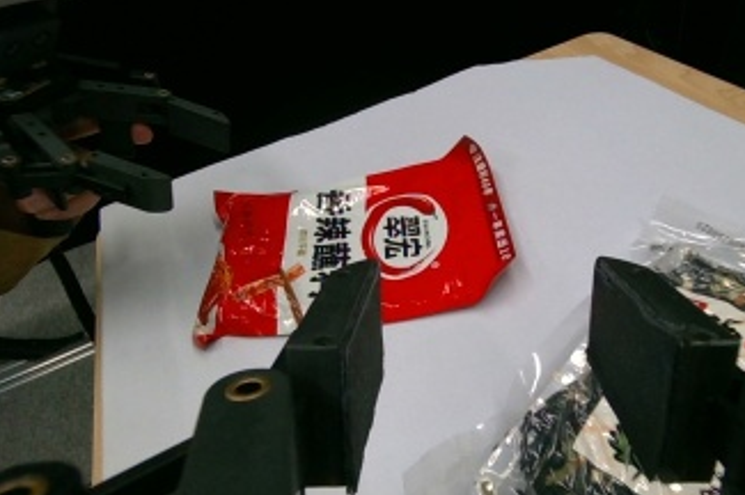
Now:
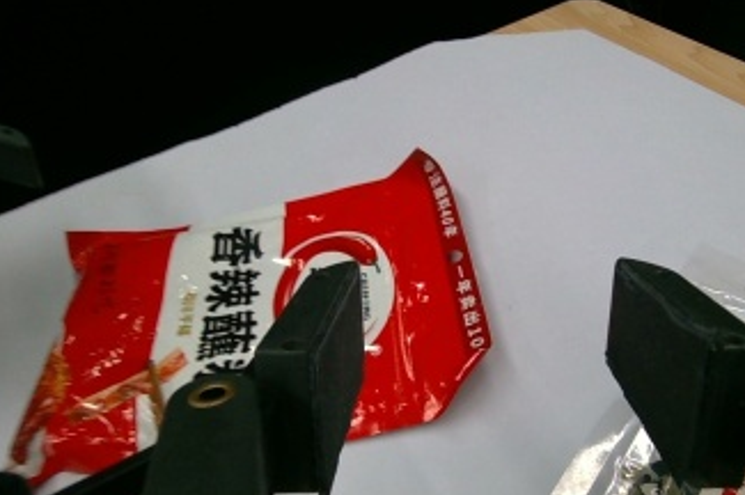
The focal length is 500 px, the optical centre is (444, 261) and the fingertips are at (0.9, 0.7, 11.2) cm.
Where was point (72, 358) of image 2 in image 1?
[231, 263]
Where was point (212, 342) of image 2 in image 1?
[320, 260]
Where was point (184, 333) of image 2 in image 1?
[301, 254]
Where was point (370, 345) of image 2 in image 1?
[431, 262]
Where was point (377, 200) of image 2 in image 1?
[434, 173]
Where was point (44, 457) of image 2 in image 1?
[216, 323]
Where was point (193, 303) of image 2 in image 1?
[306, 236]
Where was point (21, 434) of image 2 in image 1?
[205, 305]
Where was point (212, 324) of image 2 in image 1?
[320, 249]
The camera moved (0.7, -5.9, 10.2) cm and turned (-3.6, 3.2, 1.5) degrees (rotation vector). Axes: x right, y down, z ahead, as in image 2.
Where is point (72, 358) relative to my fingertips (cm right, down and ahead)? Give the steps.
Match in image 1: (231, 263)
Lens distortion: small
With the camera's turn undone = (231, 263) rotated by (3.6, -3.2, -1.5) degrees = (197, 237)
Disparity in x = 197 - 72 = 125 px
Pixels from centre = 197 - 444 = -247 px
Depth = (focal length · move right - pixels from centre · move ahead) / disparity = (500 · 0.7 - (-247) · 10.2) / 125 = (350 - (-2519.4)) / 125 = 2869.4 / 125 = 23.0 cm
Right of the camera ≈ -17.3 cm
Down from the camera ≈ 4.5 cm
Offset = (right, down, depth) - fingertips = (-17.3, 4.5, 23.0) - (0.9, 0.7, 11.2) = (-18.2, 3.8, 11.8) cm
Would closing now pinch that exact spot? no
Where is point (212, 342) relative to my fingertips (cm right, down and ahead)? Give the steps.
Match in image 1: (320, 260)
Lens distortion: small
With the camera's turn undone = (320, 260) rotated by (3.6, -3.2, -1.5) degrees = (289, 232)
Disparity in y = 232 - 342 = -110 px
Pixels from centre = 232 - 261 = -29 px
Depth = (focal length · move down - pixels from centre · move ahead) / disparity = (500 · (-5.9) - (-29) · 10.2) / (-110) = (-2950 - (-295.8)) / (-110) = -2654.2 / (-110) = 24.1 cm
Right of the camera = (x - centre x) · depth / focal length = (212 - 444) · 24.1 / 500 = -11.2 cm
Down from the camera = (y - centre y) · depth / focal length = (342 - 261) · 24.1 / 500 = 3.9 cm
Offset = (right, down, depth) - fingertips = (-11.2, 3.9, 24.1) - (0.9, 0.7, 11.2) = (-12.1, 3.2, 12.9) cm
Would closing now pinch that exact spot? no
